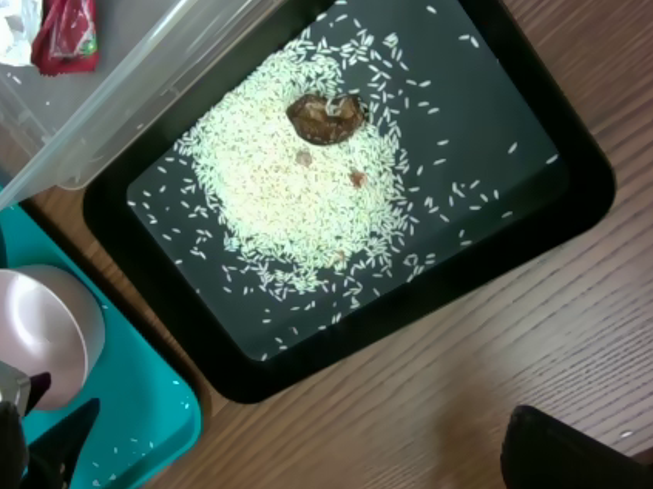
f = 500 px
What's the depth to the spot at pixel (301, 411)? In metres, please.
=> about 0.388 metres
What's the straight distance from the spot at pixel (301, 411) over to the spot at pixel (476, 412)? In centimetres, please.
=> about 12.6 centimetres
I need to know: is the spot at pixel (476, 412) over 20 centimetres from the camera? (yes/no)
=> yes
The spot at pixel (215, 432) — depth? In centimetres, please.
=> about 40.9 centimetres
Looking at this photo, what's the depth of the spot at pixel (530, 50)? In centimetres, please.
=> about 27.6 centimetres
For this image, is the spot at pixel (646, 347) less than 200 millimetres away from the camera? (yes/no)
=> no
